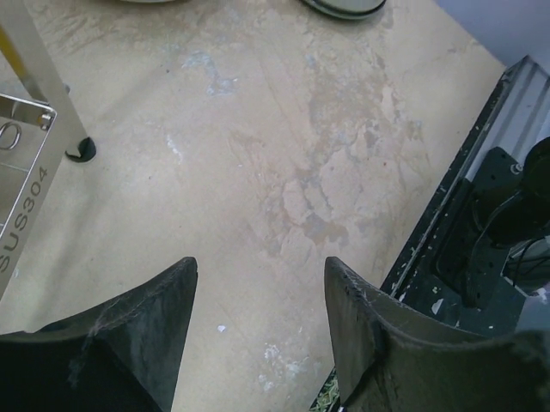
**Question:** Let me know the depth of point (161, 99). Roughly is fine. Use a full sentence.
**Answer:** As far as I can tell, point (161, 99) is 31 cm from the camera.

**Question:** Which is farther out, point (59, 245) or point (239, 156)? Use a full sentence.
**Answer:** Ranking point (59, 245) and point (239, 156) by depth, the farther comes out as point (239, 156).

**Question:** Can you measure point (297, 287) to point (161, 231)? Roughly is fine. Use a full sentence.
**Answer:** A string stretched from point (297, 287) to point (161, 231) would measure 13 cm.

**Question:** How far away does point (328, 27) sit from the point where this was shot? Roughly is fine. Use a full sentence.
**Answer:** From the viewpoint of this photo, point (328, 27) is 40 cm away.

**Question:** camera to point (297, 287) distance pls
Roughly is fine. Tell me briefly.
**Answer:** Looking through the camera, point (297, 287) is about 30 cm away.

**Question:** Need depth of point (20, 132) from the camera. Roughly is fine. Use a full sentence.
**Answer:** In this image, the depth of point (20, 132) is roughly 26 cm.

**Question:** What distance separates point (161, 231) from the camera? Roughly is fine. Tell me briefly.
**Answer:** Looking through the camera, point (161, 231) is about 28 cm away.

